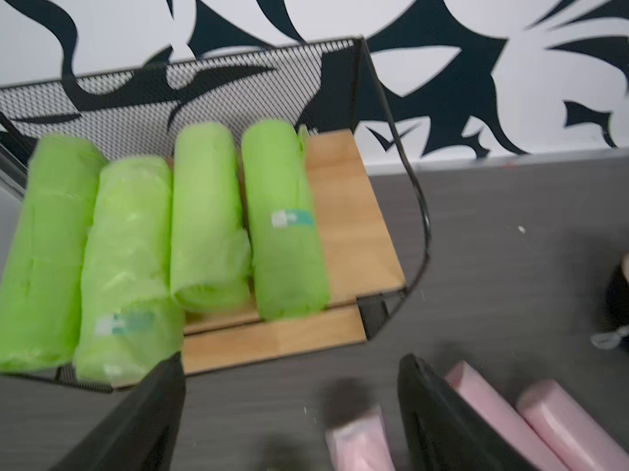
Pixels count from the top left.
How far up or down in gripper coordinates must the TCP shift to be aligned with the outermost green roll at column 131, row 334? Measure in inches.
down by 1.5

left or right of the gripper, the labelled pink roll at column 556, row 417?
right

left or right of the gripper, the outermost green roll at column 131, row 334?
left

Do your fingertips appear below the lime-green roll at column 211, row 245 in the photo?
yes

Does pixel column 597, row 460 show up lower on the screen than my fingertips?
yes

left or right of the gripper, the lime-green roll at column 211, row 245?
left

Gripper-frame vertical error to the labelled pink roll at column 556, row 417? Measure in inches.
down by 7.5

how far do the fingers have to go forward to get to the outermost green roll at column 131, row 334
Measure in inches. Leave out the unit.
2.0

